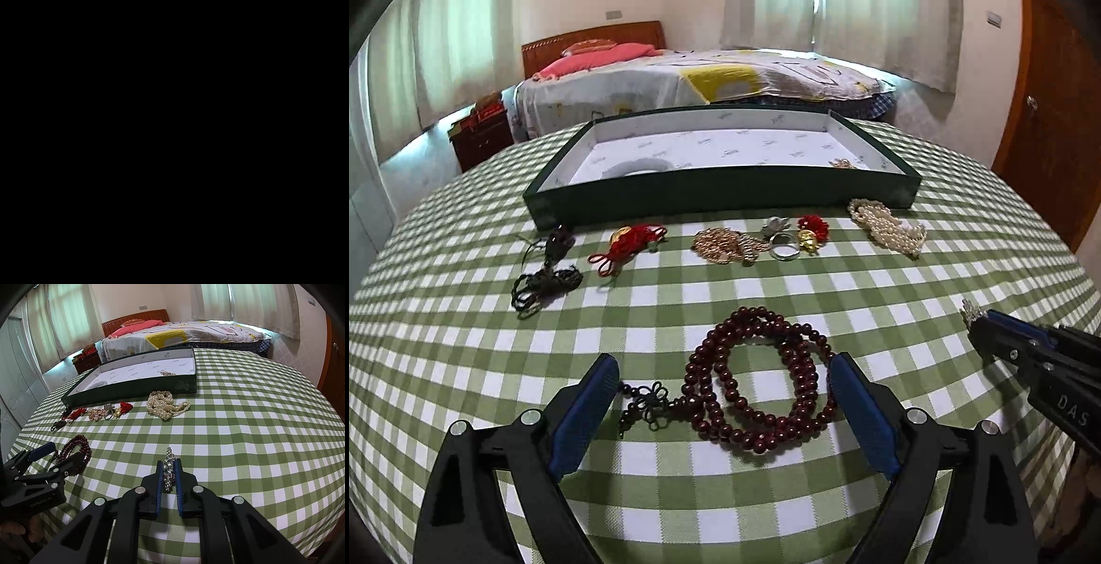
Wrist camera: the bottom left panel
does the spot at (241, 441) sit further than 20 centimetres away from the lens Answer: No.
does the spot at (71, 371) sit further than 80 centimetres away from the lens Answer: Yes.
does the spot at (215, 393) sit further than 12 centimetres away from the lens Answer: Yes.
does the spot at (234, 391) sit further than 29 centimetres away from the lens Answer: No.
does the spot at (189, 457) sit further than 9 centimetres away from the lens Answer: Yes.
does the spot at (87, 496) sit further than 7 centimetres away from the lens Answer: Yes.
